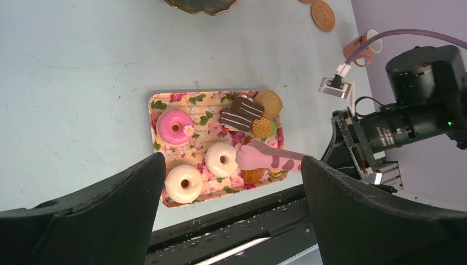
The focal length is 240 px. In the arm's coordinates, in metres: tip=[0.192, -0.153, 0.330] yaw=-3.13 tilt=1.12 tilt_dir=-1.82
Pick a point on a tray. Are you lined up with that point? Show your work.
Tray: at (201, 104)
Where the gripper would land if it went straight down: (152, 169)
Offset right in the image ≈ 0.090 m
Offset up in the image ≈ 0.133 m
Image right, in the arm's axes = (cos(yaw), sin(yaw)) = (cos(-3.13), sin(-3.13)) = (-1.000, -0.012)
Image up, in the arm's axes = (-sin(yaw), cos(yaw)) = (0.012, -1.000)
Move = offset right · image right + offset up · image up = 0.090 · (-1.000, -0.012) + 0.133 · (0.012, -1.000) = (-0.088, -0.134) m
Goal = tip + move = (0.192, -0.153) + (-0.088, -0.134) = (0.104, -0.287) m
Distance to move = √((-0.088)² + (-0.134)²) = 0.160 m
Lined up (within 0.02 m)? 0.160 ≥ 0.02, so no
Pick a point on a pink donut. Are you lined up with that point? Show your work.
Pink donut: at (174, 125)
Where the gripper would land if it went straight down: (152, 169)
Offset right in the image ≈ 0.032 m
Offset up in the image ≈ 0.082 m
Image right, in the arm's axes = (cos(yaw), sin(yaw)) = (cos(-3.13), sin(-3.13)) = (-1.000, -0.012)
Image up, in the arm's axes = (-sin(yaw), cos(yaw)) = (0.012, -1.000)
Move = offset right · image right + offset up · image up = 0.032 · (-1.000, -0.012) + 0.082 · (0.012, -1.000) = (-0.031, -0.082) m
Goal = tip + move = (0.192, -0.153) + (-0.031, -0.082) = (0.161, -0.235) m
Distance to move = √((-0.031)² + (-0.082)²) = 0.088 m
Lined up (within 0.02 m)? 0.088 ≥ 0.02, so no
